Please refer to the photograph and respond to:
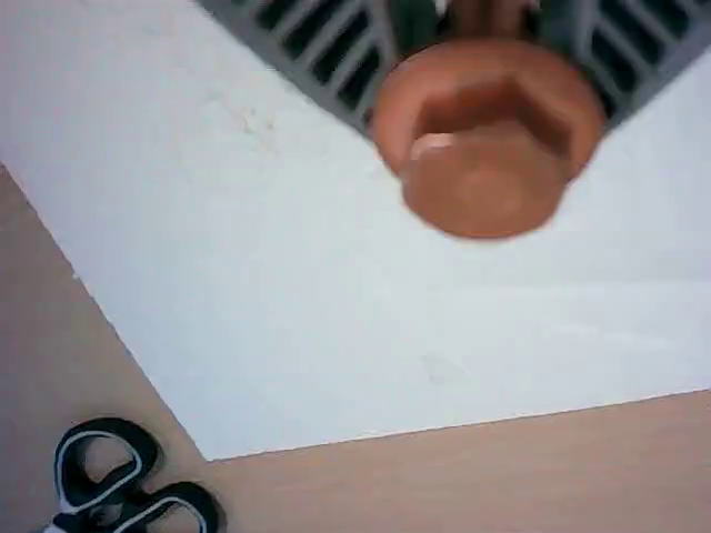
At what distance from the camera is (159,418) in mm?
223

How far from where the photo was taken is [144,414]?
22.3 cm

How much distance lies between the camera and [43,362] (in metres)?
0.220

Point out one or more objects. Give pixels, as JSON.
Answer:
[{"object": "copper bolt", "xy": [486, 140]}, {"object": "scissors", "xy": [121, 483]}]

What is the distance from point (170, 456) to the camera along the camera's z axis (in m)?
0.226

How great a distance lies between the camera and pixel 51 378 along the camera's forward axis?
220 millimetres

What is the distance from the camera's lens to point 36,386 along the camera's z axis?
220 mm

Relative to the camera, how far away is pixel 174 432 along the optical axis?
22.5 centimetres
